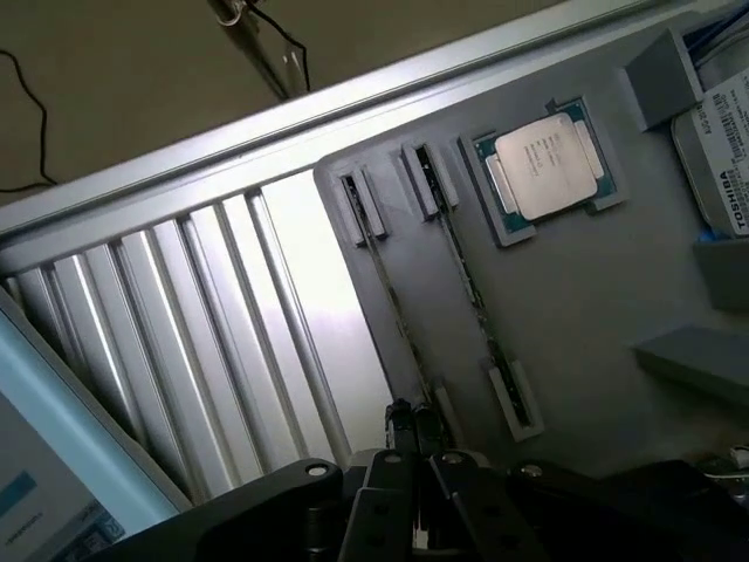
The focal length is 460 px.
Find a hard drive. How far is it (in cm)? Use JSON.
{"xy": [721, 141], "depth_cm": 18.7}
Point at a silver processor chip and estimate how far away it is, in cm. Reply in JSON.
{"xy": [544, 170], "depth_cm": 21.1}
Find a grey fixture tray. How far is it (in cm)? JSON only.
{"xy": [585, 293], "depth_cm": 22.5}
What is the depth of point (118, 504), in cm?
20.4
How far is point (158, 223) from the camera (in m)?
0.241
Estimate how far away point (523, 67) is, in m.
0.233
